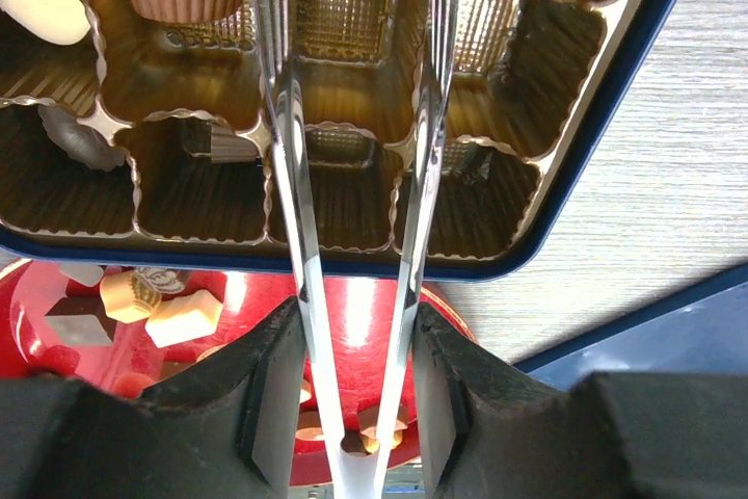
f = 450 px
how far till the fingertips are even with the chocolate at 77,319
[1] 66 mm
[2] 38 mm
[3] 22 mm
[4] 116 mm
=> 2
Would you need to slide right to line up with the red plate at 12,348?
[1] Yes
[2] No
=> 2
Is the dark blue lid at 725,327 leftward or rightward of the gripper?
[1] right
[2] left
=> 1
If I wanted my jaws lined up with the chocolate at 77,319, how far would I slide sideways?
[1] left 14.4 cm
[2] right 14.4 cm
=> 1
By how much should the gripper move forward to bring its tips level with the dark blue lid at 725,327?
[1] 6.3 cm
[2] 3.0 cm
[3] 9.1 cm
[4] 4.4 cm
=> 1
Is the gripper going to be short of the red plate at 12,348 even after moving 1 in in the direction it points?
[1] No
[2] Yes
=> 2
